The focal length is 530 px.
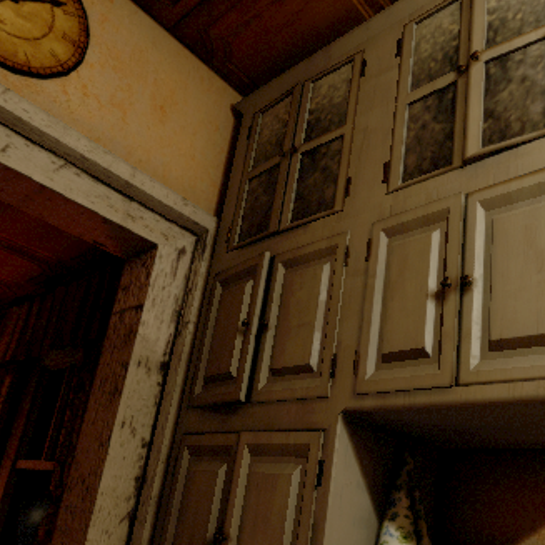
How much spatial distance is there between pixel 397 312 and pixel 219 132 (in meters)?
1.28

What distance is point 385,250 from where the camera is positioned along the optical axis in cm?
138

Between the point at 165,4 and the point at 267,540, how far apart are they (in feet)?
5.94

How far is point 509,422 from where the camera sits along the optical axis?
1.09m

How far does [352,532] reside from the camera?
46.8 inches

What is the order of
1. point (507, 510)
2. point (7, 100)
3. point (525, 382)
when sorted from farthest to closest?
point (7, 100) → point (507, 510) → point (525, 382)

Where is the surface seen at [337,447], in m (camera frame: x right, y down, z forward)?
(0.16, 0.42, 1.22)

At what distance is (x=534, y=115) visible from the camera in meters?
1.22

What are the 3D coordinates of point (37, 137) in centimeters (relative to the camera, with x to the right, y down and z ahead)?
(-66, -37, 171)

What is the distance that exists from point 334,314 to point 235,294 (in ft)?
1.43

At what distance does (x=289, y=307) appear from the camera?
1546 millimetres

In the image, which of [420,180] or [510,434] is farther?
[420,180]

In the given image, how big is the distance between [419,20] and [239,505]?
1.49m

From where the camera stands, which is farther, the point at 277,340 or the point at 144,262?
the point at 144,262

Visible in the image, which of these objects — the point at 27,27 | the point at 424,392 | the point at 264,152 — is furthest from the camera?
the point at 264,152

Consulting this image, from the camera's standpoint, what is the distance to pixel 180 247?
1.98 metres

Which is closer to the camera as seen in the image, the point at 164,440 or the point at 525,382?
the point at 525,382

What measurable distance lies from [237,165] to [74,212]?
62cm

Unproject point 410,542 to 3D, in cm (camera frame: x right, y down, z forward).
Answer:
(35, 68, 122)

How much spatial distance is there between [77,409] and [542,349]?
9.04 ft

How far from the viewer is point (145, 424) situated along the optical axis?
1719 millimetres

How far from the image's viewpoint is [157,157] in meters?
2.01

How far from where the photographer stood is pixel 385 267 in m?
1.36
